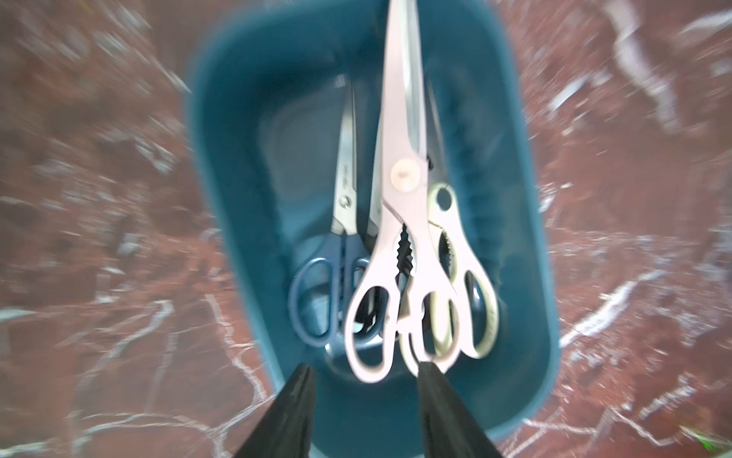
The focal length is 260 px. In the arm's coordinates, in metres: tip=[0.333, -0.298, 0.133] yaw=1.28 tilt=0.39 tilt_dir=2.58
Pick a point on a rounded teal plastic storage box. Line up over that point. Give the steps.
Rounded teal plastic storage box: pixel (265, 102)
Spot straight below the gripper: (354, 302)
Error right in the picture ≈ -0.056 m
Error up in the picture ≈ 0.122 m
Picture right, in the arm's axes = (cos(yaw), sin(yaw)) = (cos(1.28), sin(1.28)) = (0.287, 0.958)
Picture up, in the arm's axes = (-sin(yaw), cos(yaw)) = (-0.958, 0.287)
Move = error right · picture right + error up · picture up = -0.056 · (0.287, 0.958) + 0.122 · (-0.958, 0.287) = (-0.133, -0.019) m
Target = tip + move = (0.333, -0.298) + (-0.133, -0.019) = (0.200, -0.317) m
Distance to move = √((-0.133)² + (-0.019)²) = 0.134 m
Lined up to begin with (within 0.02 m)? 0.134 ≥ 0.02, so no
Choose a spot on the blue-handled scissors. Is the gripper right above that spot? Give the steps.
Blue-handled scissors: pixel (341, 252)
Spot straight below the gripper: (354, 302)
Error right in the picture ≈ -0.006 m
Error up in the picture ≈ 0.028 m
Picture right, in the arm's axes = (cos(yaw), sin(yaw)) = (cos(1.28), sin(1.28)) = (0.287, 0.958)
Picture up, in the arm's axes = (-sin(yaw), cos(yaw)) = (-0.958, 0.287)
Move = error right · picture right + error up · picture up = -0.006 · (0.287, 0.958) + 0.028 · (-0.958, 0.287) = (-0.029, 0.002) m
Target = tip + move = (0.333, -0.298) + (-0.029, 0.002) = (0.304, -0.296) m
Distance to move = √((-0.029)² + 0.002²) = 0.029 m
Lined up (within 0.02 m)? 0.029 ≥ 0.02, so no
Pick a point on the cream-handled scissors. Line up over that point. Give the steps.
Cream-handled scissors: pixel (402, 91)
Spot straight below the gripper: (354, 302)
Error right in the picture ≈ 0.023 m
Error up in the picture ≈ 0.110 m
Picture right, in the arm's axes = (cos(yaw), sin(yaw)) = (cos(1.28), sin(1.28)) = (0.287, 0.958)
Picture up, in the arm's axes = (-sin(yaw), cos(yaw)) = (-0.958, 0.287)
Move = error right · picture right + error up · picture up = 0.023 · (0.287, 0.958) + 0.110 · (-0.958, 0.287) = (-0.099, 0.054) m
Target = tip + move = (0.333, -0.298) + (-0.099, 0.054) = (0.234, -0.244) m
Distance to move = √((-0.099)² + 0.054²) = 0.113 m
Lined up to begin with (within 0.02 m)? 0.113 ≥ 0.02, so no
